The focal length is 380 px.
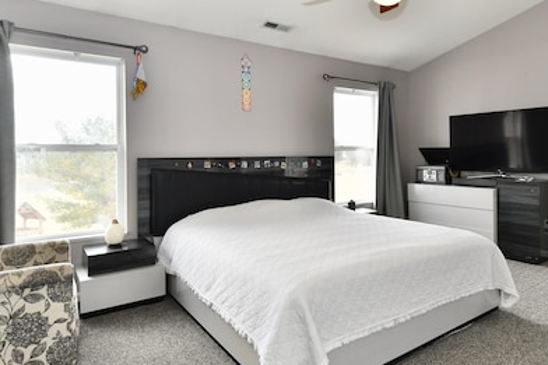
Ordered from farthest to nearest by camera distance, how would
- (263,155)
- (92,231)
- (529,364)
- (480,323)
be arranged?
(263,155)
(92,231)
(480,323)
(529,364)

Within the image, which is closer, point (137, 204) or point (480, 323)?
point (480, 323)

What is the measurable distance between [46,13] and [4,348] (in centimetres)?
253

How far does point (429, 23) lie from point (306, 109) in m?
1.76

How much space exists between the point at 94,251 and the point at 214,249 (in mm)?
1176

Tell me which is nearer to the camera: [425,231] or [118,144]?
[425,231]

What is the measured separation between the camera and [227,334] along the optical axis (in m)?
2.41

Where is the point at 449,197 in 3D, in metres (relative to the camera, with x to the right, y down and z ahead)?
(2.25, 0.19, 4.74)

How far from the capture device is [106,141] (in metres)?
3.58

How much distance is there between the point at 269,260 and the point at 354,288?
515 millimetres

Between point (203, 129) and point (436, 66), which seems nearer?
point (203, 129)

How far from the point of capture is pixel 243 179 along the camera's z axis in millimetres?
4079

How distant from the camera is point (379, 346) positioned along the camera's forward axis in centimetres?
215

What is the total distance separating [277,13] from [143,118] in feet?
5.43

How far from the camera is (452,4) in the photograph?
12.9 feet

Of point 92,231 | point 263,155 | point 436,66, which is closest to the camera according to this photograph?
point 92,231

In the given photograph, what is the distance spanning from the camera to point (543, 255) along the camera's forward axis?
406 cm

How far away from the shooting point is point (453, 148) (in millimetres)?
4890

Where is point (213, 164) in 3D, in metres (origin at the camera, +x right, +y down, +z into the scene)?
(-0.61, -0.19, 3.95)

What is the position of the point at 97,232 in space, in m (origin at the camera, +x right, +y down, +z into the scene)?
(-1.56, 0.44, 3.57)

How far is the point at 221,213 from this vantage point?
3433 mm

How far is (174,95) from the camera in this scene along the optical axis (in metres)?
3.77

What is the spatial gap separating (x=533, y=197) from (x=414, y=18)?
2381 millimetres
